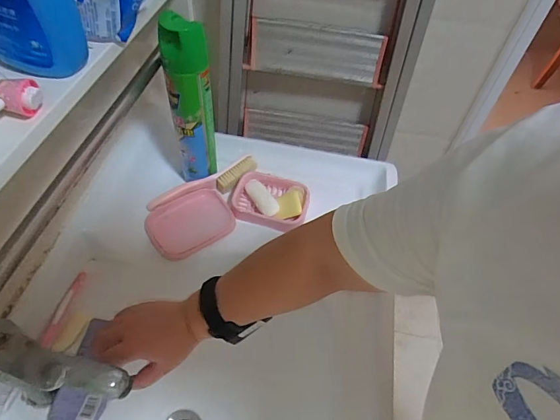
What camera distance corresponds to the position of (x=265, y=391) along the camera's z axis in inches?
24.52

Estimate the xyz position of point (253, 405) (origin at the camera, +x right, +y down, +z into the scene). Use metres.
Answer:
(-0.042, 0.305, 0.610)

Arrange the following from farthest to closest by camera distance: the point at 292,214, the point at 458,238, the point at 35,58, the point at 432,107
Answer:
1. the point at 432,107
2. the point at 292,214
3. the point at 35,58
4. the point at 458,238

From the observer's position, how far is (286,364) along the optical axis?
647 millimetres

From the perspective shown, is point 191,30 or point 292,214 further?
point 292,214

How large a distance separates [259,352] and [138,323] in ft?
0.862

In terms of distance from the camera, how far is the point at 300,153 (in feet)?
2.350

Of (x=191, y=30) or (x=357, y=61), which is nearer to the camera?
(x=191, y=30)

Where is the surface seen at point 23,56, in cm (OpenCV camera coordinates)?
(-20.4, -12.2, 31.0)

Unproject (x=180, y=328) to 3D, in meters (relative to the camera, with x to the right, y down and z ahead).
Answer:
(-0.117, 0.139, 0.459)

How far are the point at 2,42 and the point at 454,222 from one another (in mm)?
359

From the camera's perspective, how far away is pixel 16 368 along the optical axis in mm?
329

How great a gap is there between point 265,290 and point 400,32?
649 millimetres

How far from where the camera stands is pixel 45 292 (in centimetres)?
54.8

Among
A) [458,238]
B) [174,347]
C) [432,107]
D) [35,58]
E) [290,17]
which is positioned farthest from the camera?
[432,107]

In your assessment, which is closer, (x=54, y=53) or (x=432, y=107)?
(x=54, y=53)

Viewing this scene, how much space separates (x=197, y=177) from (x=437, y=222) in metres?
0.478

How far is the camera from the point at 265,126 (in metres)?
1.051

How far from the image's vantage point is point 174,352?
0.453 metres

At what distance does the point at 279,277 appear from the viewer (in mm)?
414

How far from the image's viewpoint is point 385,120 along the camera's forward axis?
3.200 ft

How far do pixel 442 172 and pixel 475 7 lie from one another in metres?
0.696

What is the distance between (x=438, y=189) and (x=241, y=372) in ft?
1.629
